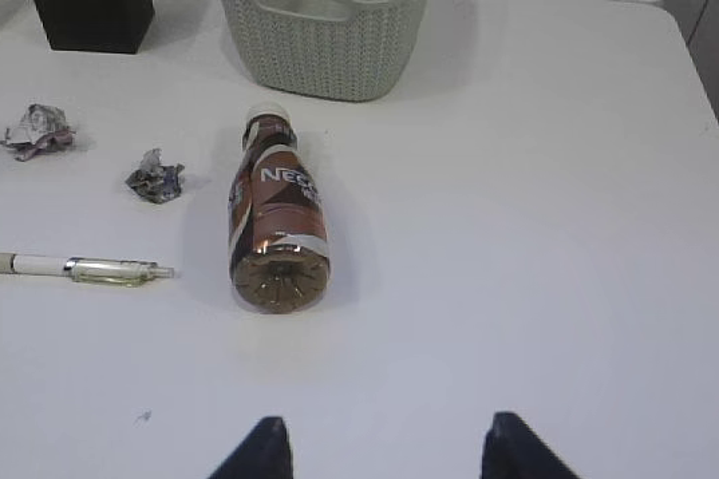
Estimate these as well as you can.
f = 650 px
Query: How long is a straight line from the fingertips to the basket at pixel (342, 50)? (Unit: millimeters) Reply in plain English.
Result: The straight-line distance between the gripper tips and the basket at pixel (342, 50) is 426 millimeters.
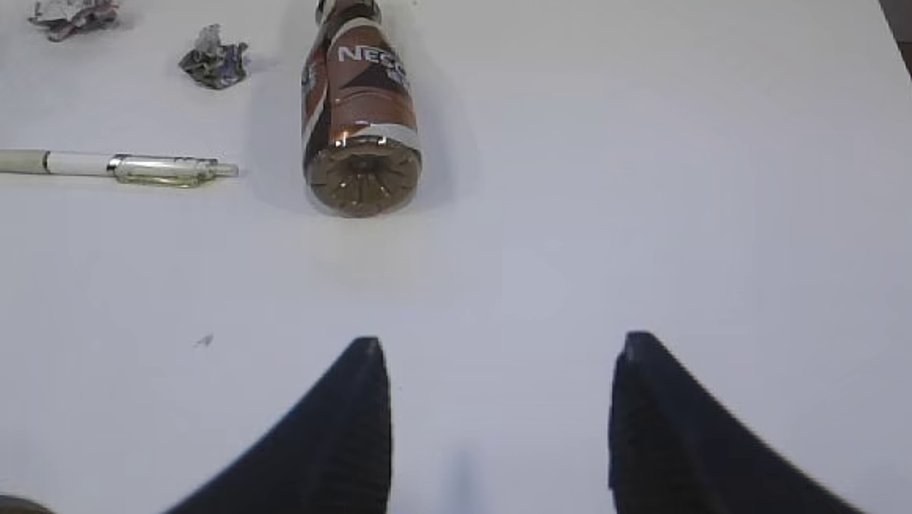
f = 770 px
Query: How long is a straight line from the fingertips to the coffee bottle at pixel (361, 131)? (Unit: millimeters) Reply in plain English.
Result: The straight-line distance between the gripper tips and the coffee bottle at pixel (361, 131) is 256 millimeters.
